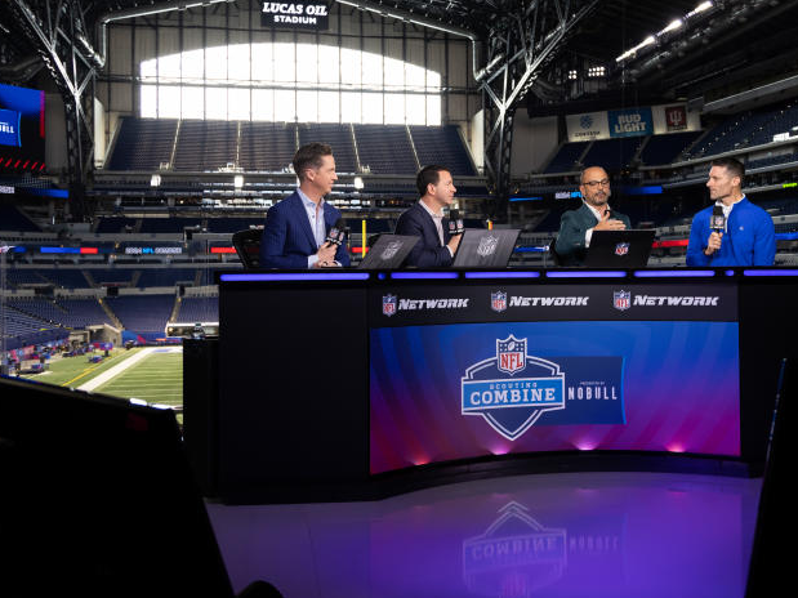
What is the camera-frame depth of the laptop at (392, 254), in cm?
383.6
